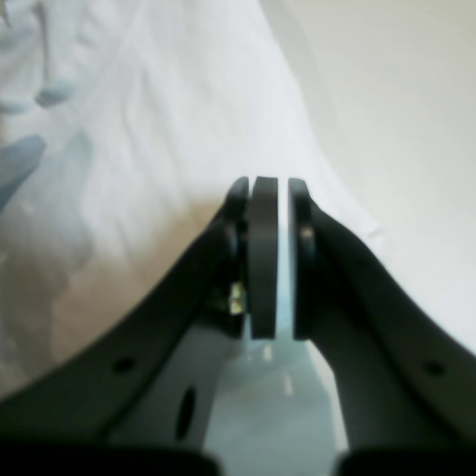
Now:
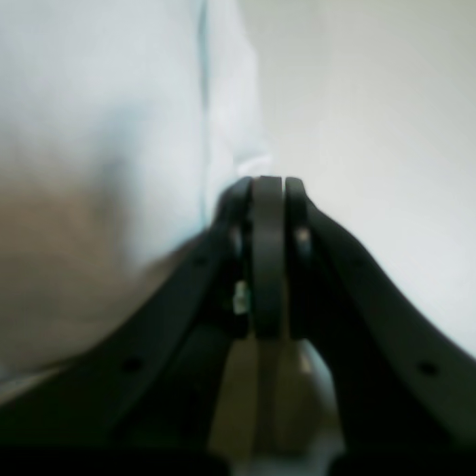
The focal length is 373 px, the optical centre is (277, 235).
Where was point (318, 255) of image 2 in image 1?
on the gripper
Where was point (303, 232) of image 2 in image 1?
on the gripper
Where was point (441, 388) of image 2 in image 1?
on the gripper
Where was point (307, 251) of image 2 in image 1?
on the gripper
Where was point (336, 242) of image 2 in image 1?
on the gripper
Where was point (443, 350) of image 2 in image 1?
on the gripper
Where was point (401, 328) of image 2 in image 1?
on the gripper
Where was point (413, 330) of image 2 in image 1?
on the gripper
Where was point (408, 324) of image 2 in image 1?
on the gripper
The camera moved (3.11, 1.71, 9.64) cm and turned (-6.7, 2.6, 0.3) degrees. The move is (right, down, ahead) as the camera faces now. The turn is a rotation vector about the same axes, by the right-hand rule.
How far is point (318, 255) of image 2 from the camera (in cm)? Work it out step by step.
Match in image 1: it moves with the camera, so can't triangulate
Depth by eye: about 9.0 cm
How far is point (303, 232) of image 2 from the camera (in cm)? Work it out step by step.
Match in image 1: it moves with the camera, so can't triangulate
Depth by eye: about 9.2 cm
